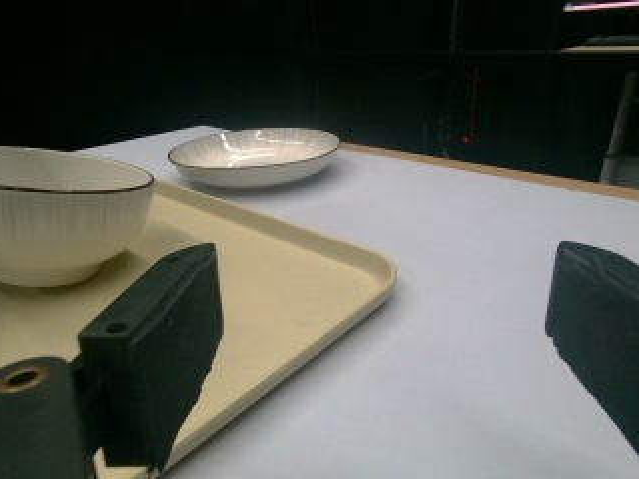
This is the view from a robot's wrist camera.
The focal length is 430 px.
Camera-to-pixel (458, 358) range? Answer in centimeters. Number only. 19
Is it the plate seen at (254, 154) or the bowl seen at (32, 226) that's farther from the camera? plate
Can you estimate how far the tray seen at (272, 270) is from the plate seen at (254, 154)? Answer in centimeters. Number only. 28
I'd like the distance from the camera to the tray seen at (272, 270). Answer in centimeters. Number only. 27
I'd like the distance from the camera to pixel (212, 408). Answer in centimeters. Number only. 17
